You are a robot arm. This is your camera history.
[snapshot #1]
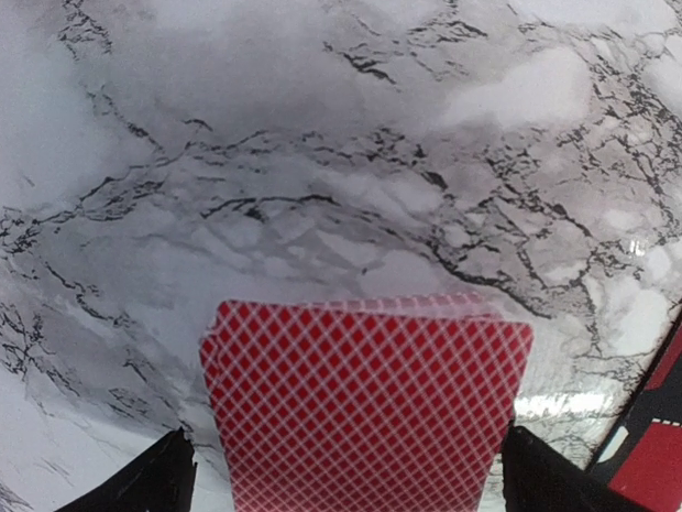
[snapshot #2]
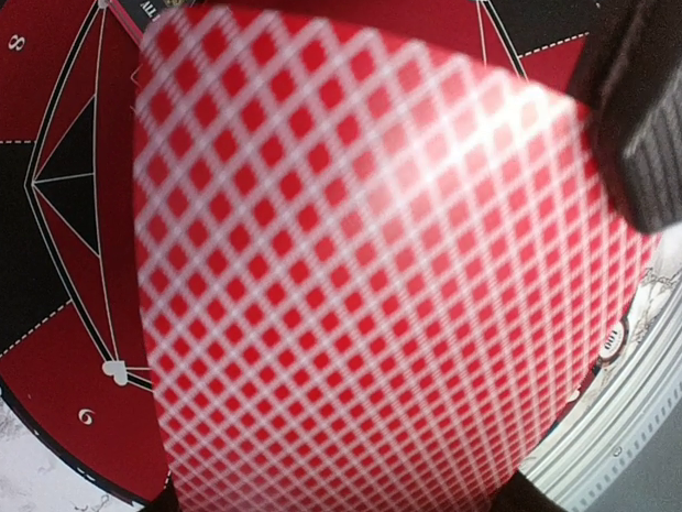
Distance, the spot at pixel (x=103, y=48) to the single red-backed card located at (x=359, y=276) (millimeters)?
195 millimeters

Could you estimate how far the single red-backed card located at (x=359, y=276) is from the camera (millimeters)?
43 millimeters

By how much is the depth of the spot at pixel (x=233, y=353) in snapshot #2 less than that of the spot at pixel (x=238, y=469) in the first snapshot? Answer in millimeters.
34 millimeters

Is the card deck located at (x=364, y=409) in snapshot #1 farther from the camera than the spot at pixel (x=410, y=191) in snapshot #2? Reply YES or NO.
YES

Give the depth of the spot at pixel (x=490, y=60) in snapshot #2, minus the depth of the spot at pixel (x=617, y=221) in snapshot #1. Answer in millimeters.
95 millimeters

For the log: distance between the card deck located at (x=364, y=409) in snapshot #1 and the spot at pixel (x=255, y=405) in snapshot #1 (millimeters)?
23 millimeters

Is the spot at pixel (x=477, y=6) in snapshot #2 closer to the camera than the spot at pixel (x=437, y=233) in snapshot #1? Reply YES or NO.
NO

